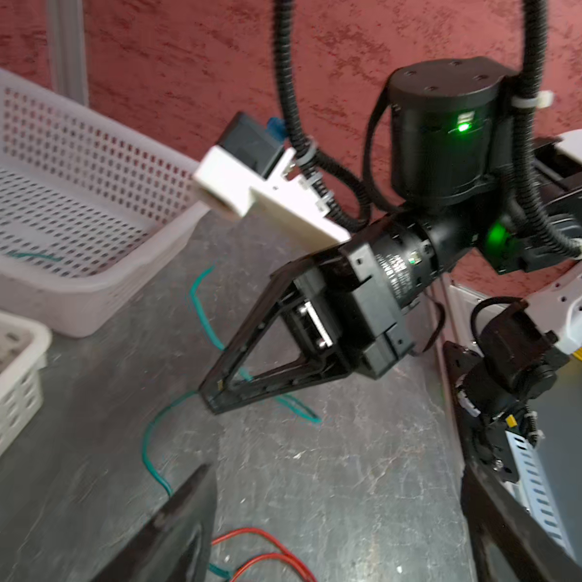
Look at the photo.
Is moving up or moving down in the wrist cam view what aims the gripper at the red coil seen at x=269, y=558? Return JSON. Answer: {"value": "down"}
Along the approach axis only, how far from the fingertips to the red coil seen at x=269, y=558, in m? Return JSON. Answer: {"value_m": 0.080}
What's the left-right separation from the fingertips to the red coil seen at x=269, y=558, in m? Return JSON. Use signs: + is right. Answer: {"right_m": -0.055}
